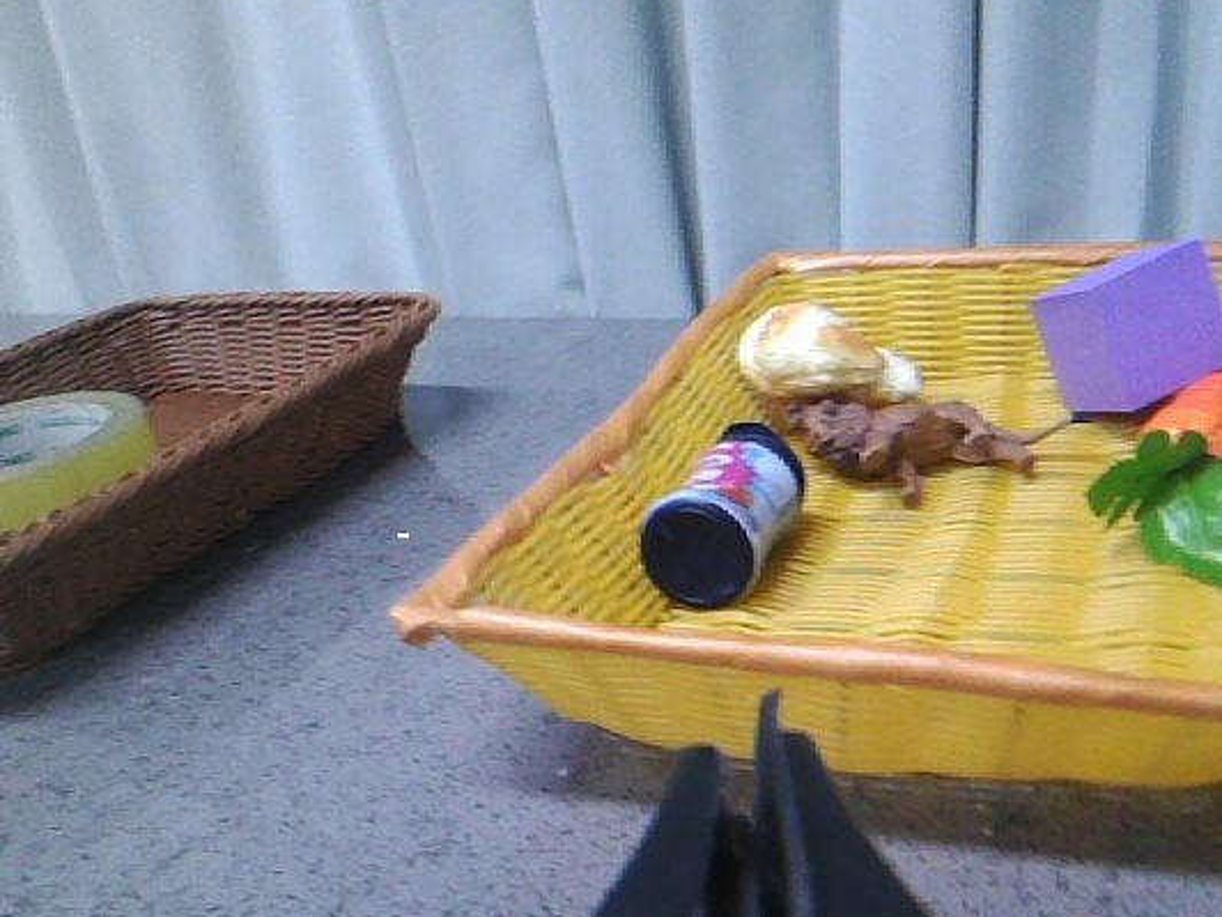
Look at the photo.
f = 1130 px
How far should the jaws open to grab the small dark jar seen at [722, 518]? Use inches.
I'd estimate 1.7 in.
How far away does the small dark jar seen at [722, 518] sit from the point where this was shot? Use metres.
That's 0.417 m.
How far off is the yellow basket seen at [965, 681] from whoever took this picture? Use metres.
0.284 m or so.
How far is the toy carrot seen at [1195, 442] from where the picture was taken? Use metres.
Estimated at 0.440 m.
